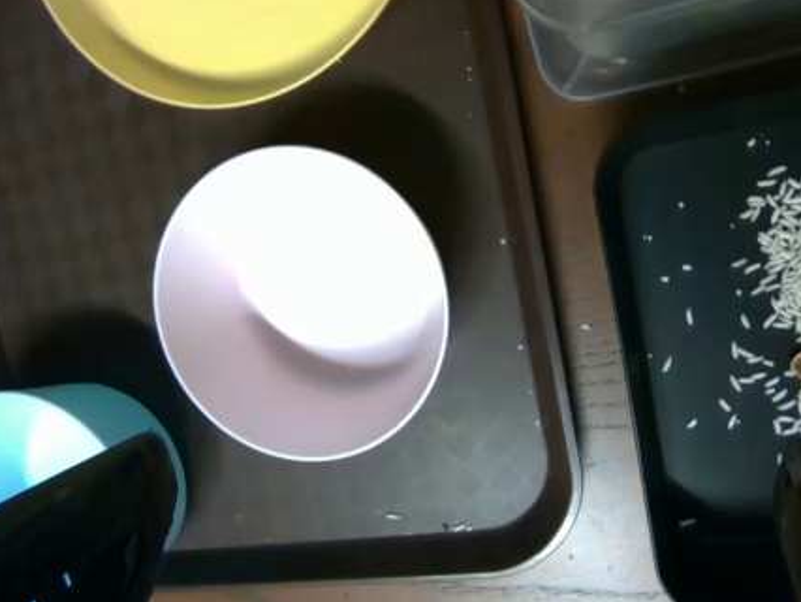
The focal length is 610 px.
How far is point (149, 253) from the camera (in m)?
0.290
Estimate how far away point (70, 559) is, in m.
0.073
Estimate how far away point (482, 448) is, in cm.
26.9
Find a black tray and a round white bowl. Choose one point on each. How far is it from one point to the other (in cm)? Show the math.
Black tray: pixel (31, 145), depth: about 29.6 cm
Round white bowl: pixel (303, 286), depth: about 27.4 cm
Offset in the image plane: about 15.6 cm
Depth offset = 29.6 - 27.4 = 2.2 cm
Total distance = sqrt(offset in the image plane^2 + depth offset^2) = sqrt(15.6^2 + 2.2^2) = 15.8 cm
